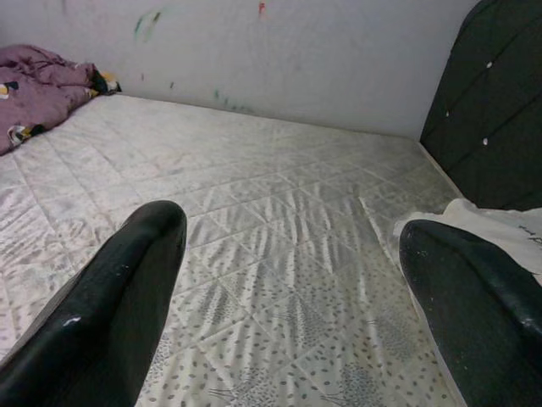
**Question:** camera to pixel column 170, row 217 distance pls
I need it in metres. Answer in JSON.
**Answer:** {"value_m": 0.091}

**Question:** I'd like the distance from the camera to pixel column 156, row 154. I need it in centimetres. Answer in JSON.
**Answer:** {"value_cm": 102.1}

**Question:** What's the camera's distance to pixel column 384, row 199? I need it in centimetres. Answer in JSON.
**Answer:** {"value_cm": 97.2}

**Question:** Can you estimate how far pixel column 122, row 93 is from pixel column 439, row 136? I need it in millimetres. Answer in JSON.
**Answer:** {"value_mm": 1286}

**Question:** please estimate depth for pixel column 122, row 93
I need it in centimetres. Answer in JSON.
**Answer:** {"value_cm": 145.8}

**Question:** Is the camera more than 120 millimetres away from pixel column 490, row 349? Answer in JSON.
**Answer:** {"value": false}

